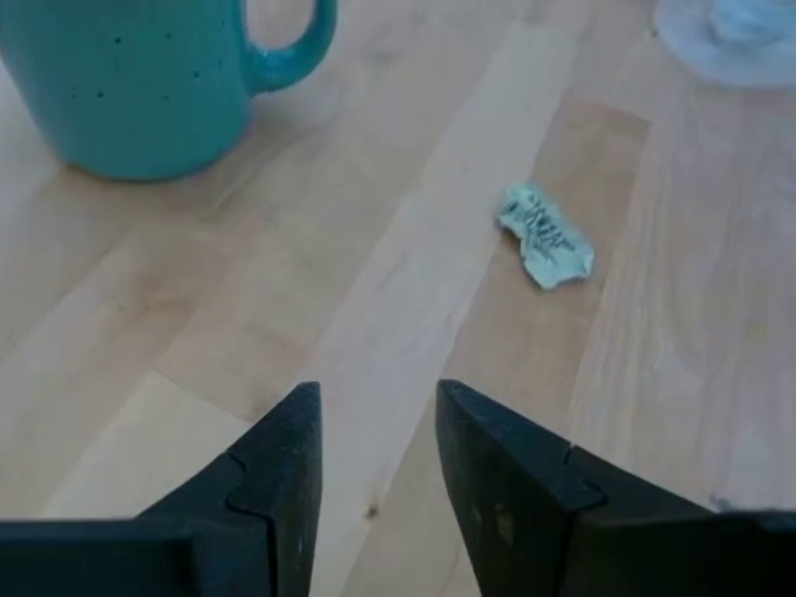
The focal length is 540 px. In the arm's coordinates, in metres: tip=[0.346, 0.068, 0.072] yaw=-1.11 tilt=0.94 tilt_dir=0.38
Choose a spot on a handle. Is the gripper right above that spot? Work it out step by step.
Handle: pixel (279, 67)
Spot straight below the gripper: (329, 495)
Offset right in the picture ≈ -0.027 m
Offset up in the picture ≈ 0.184 m
Picture right, in the arm's axes = (cos(yaw), sin(yaw)) = (cos(-1.11), sin(-1.11)) = (0.445, -0.896)
Picture up, in the arm's axes = (-sin(yaw), cos(yaw)) = (0.896, 0.445)
Move = offset right × picture right + offset up × picture up = -0.027 × (0.445, -0.896) + 0.184 × (0.896, 0.445) = (0.153, 0.106) m
New position = tip + move = (0.346, 0.068) + (0.153, 0.106) = (0.499, 0.174) m
Length of the move = √(0.153² + 0.106²) = 0.186 m
Lined up (within 0.02 m)? 0.186 ≥ 0.02, so no
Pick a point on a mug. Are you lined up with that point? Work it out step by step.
Mug: pixel (140, 73)
Spot straight below the gripper: (329, 495)
Offset right in the picture ≈ -0.075 m
Offset up in the picture ≈ 0.128 m
Picture right, in the arm's axes = (cos(yaw), sin(yaw)) = (cos(-1.11), sin(-1.11)) = (0.445, -0.896)
Picture up, in the arm's axes = (-sin(yaw), cos(yaw)) = (0.896, 0.445)
Move = offset right × picture right + offset up × picture up = -0.075 × (0.445, -0.896) + 0.128 × (0.896, 0.445) = (0.081, 0.124) m
New position = tip + move = (0.346, 0.068) + (0.081, 0.124) = (0.427, 0.192) m
Length of the move = √(0.081² + 0.124²) = 0.148 m
Lined up (within 0.02 m)? 0.148 ≥ 0.02, so no
